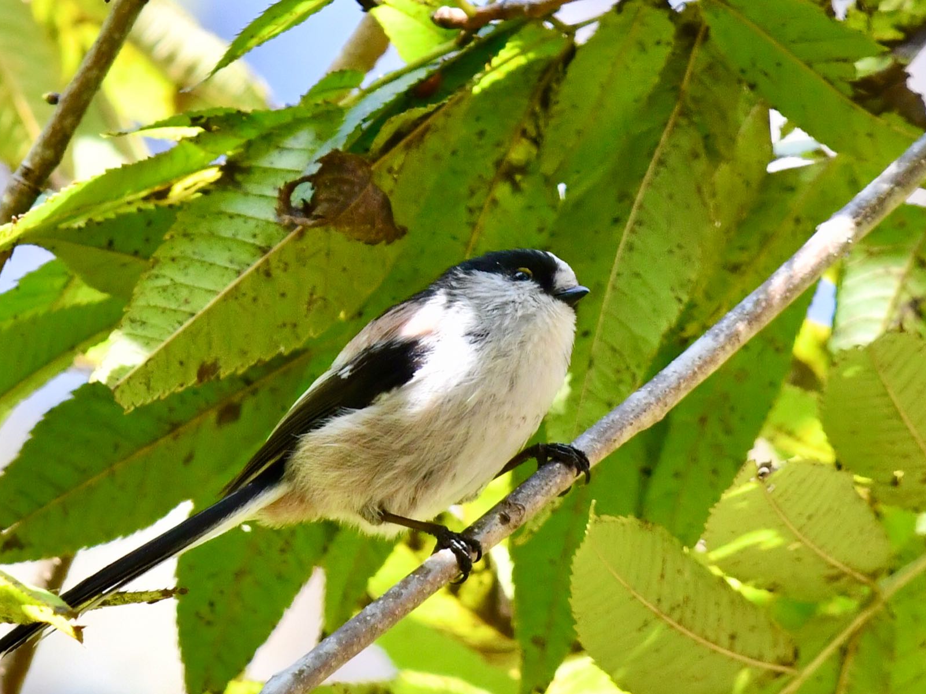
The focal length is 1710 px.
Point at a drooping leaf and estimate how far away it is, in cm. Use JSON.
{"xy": [298, 253], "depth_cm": 29.7}
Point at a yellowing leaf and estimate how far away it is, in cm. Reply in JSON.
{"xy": [666, 618], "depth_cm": 28.1}
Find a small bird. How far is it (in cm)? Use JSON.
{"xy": [401, 419], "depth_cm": 34.1}
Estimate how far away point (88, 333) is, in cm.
32.8
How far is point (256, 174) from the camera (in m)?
0.30
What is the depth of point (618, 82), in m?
0.30
